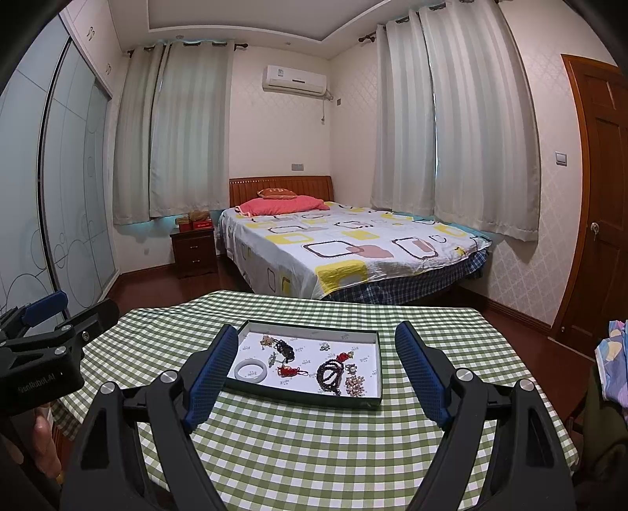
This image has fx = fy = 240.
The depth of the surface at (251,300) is 80.9 cm.
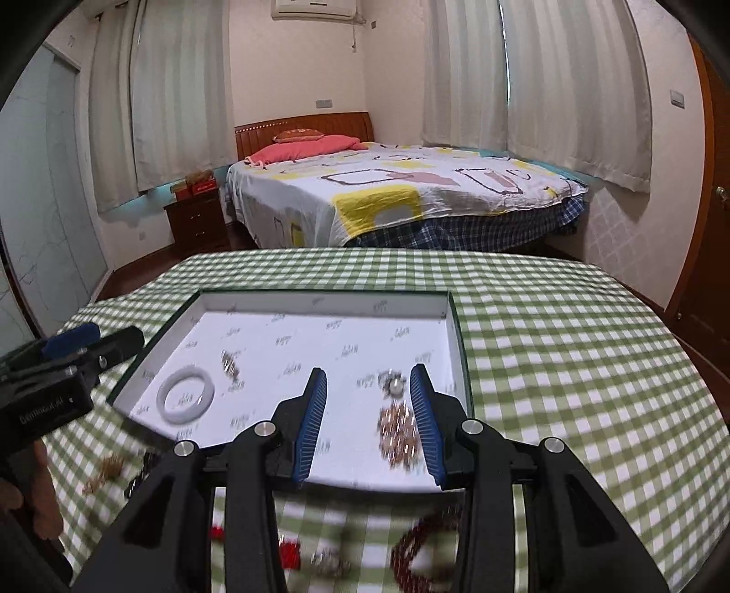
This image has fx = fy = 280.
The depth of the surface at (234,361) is 27.1 cm.
